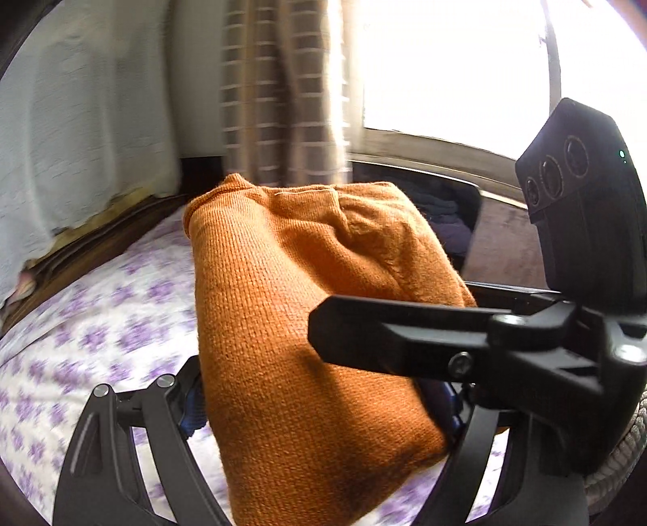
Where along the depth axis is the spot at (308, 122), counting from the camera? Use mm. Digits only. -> 364
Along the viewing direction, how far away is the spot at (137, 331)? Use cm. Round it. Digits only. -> 31
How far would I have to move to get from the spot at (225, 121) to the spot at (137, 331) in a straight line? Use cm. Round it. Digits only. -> 41
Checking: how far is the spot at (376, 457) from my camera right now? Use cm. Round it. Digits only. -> 6
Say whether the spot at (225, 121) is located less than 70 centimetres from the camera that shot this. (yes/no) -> Yes.
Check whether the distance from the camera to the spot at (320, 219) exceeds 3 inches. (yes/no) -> Yes.
